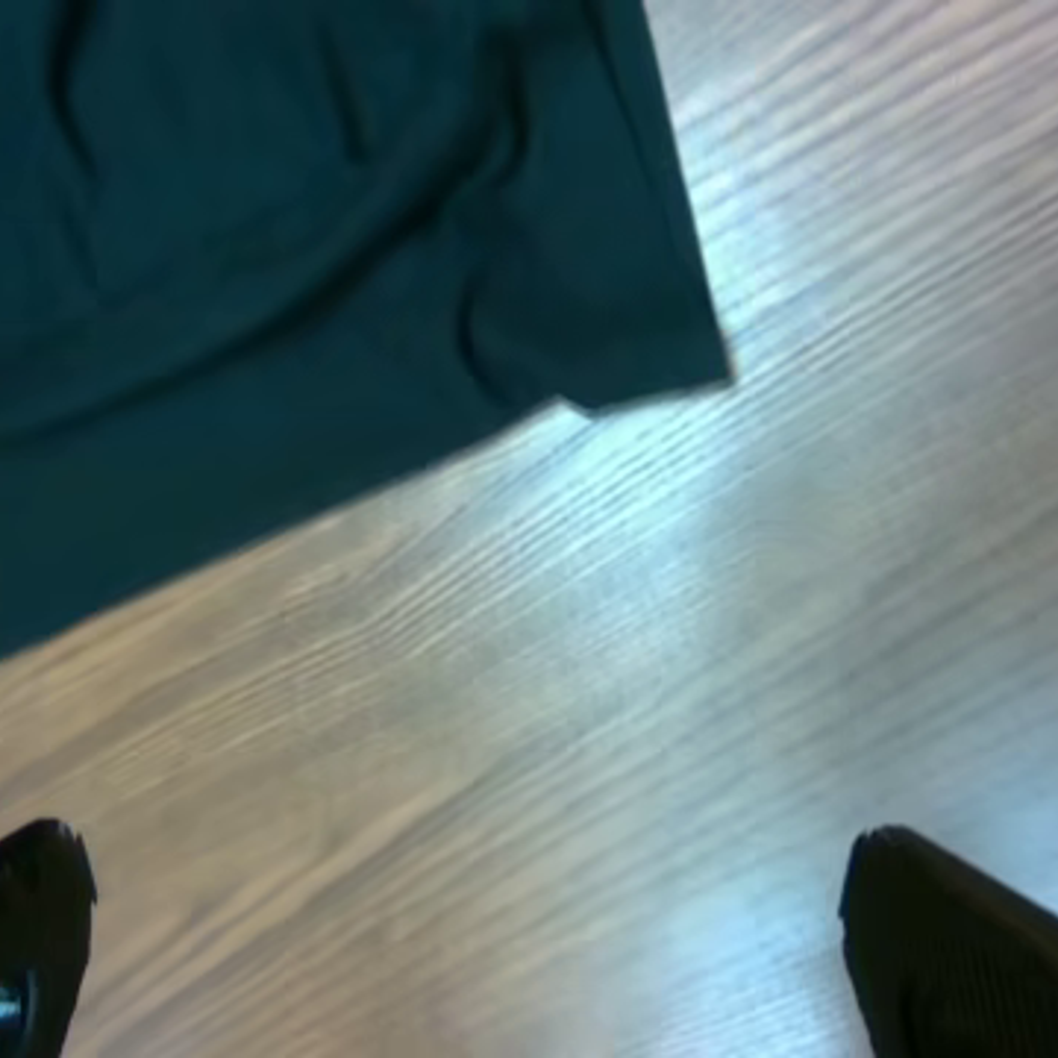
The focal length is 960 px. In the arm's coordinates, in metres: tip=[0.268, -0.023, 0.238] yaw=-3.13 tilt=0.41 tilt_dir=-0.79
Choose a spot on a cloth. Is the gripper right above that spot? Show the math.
Cloth: pixel (66, 277)
Going straight down, the gripper lands at: (675, 532)
Error right in the picture ≈ -0.249 m
Error up in the picture ≈ 0.093 m
Picture right, in the arm's axes = (cos(yaw), sin(yaw)) = (cos(-3.13), sin(-3.13)) = (-1.000, -0.012)
Picture up, in the arm's axes = (-sin(yaw), cos(yaw)) = (0.012, -1.000)
Move = error right × picture right + error up × picture up = -0.249 × (-1.000, -0.012) + 0.093 × (0.012, -1.000) = (0.250, -0.090) m
Target = tip + move = (0.268, -0.023) + (0.250, -0.090) = (0.518, -0.113) m
Length of the move = √(0.250² + (-0.090)²) = 0.266 m
Lined up (within 0.02 m)? 0.266 ≥ 0.02, so no
